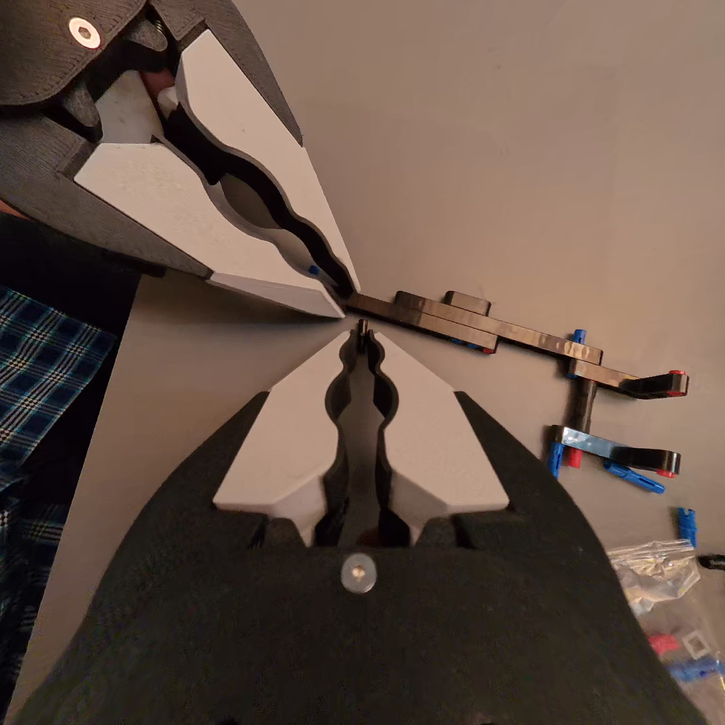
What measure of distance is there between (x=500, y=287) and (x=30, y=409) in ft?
0.937

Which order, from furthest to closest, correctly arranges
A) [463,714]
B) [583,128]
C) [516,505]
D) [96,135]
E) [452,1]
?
[452,1] → [583,128] → [96,135] → [516,505] → [463,714]

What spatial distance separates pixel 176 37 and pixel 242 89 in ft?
0.066

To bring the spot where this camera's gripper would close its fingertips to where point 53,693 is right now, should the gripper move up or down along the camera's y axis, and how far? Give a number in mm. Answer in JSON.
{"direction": "down", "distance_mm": 59}

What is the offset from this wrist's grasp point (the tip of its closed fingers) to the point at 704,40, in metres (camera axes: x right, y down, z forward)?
(0.216, -0.189, 0.040)

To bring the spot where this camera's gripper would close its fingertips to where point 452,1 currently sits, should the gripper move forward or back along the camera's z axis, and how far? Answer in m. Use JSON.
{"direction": "forward", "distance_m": 0.048}

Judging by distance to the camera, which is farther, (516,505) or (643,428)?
(643,428)

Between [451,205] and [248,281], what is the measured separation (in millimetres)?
123

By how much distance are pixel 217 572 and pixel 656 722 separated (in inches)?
2.39

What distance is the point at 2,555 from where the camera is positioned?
150 mm

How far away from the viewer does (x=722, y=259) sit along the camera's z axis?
16.0 centimetres

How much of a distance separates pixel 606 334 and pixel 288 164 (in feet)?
0.552

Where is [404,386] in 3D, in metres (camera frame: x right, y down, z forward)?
(0.013, 0.008, 0.097)

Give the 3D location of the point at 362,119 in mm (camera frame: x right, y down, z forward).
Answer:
(0, -147, 184)

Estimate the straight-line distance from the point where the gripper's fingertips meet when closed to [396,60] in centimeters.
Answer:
18.1

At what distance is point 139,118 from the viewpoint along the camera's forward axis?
10.1cm

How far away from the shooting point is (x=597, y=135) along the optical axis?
0.584 feet

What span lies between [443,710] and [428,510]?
31 mm

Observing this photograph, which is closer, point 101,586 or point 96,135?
point 101,586

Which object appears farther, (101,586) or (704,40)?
(704,40)

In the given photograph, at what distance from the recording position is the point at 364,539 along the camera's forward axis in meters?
0.137

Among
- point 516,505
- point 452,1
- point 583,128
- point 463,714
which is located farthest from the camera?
point 452,1

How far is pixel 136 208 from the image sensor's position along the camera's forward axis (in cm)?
9.1

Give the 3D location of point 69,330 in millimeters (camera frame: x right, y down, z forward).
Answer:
(-201, -22, 208)

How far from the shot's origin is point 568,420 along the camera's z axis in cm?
14.6

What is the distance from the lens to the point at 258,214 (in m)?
0.153

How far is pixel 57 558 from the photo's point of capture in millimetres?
138
